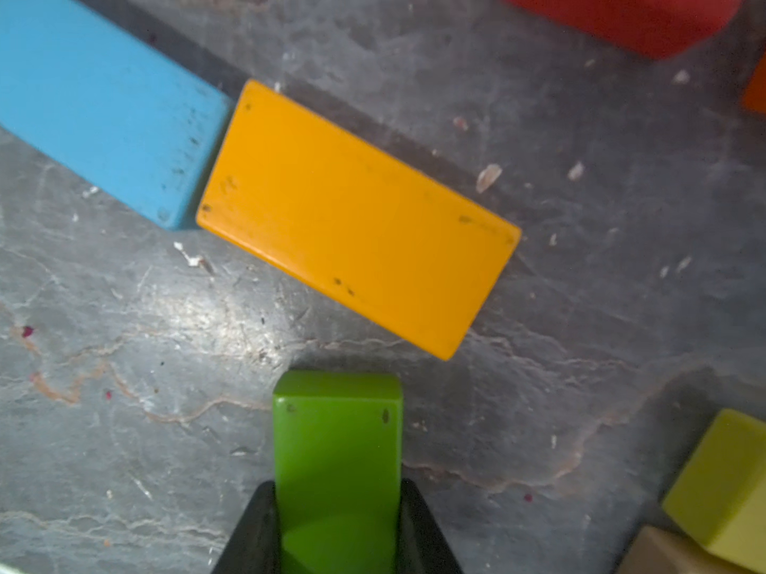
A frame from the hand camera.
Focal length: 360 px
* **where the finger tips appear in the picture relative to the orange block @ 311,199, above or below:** below
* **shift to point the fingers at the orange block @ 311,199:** 0.006 m left, 0.074 m up
